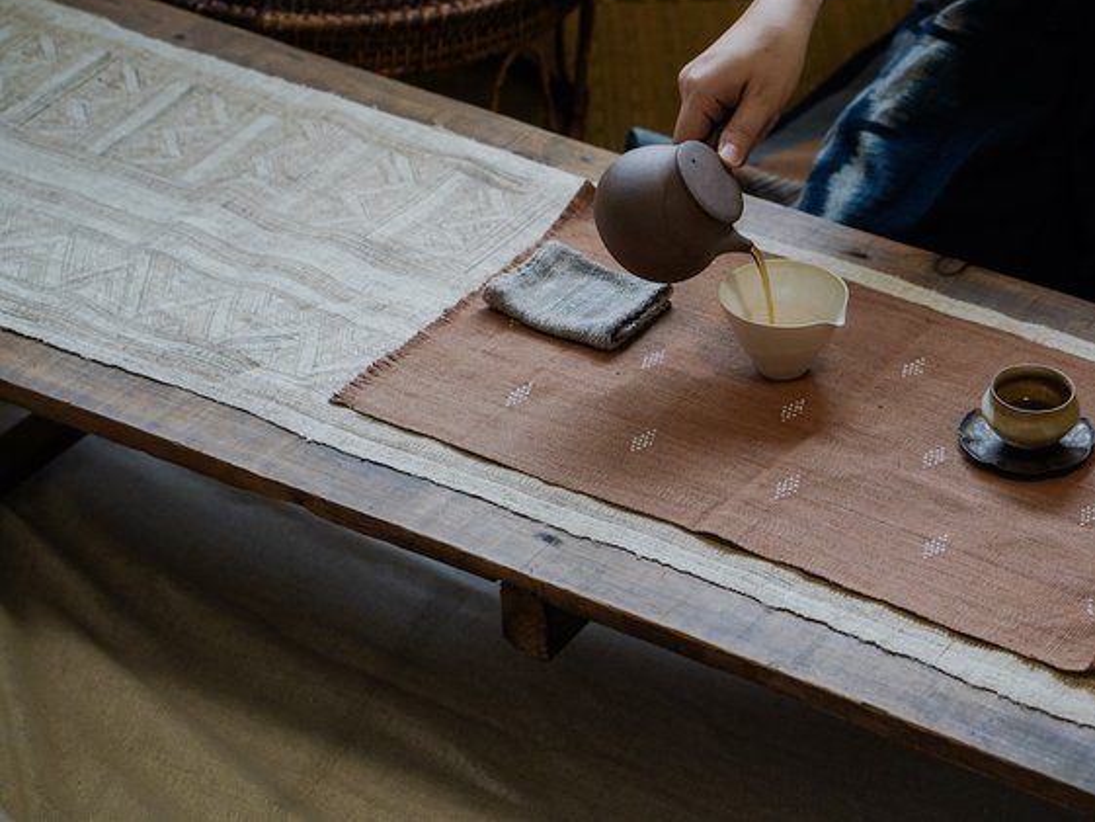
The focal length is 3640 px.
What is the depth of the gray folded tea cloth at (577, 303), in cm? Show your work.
Opposite edges: (503, 271), (646, 330)
True size: about 12.1 cm
Size in pixels = sqrt((646 - 503)^2 + (330 - 271)^2) = 155 px
Distance from the camera = focal length * true size / size in pixels = 3640 * 12.1 / 155 = 284.2 cm
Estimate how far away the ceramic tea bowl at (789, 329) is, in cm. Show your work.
Opposite edges: (717, 296), (850, 296)
True size: about 10.4 cm
Size in pixels = 850 - 717 = 133 px
Distance from the camera = focal length * true size / size in pixels = 3640 * 10.4 / 133 = 284.6 cm
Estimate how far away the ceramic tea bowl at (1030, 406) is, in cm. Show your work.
Opposite edges: (979, 409), (1081, 409)
True size: about 7.6 cm
Size in pixels = 1081 - 979 = 102 px
Distance from the camera = focal length * true size / size in pixels = 3640 * 7.6 / 102 = 271.2 cm
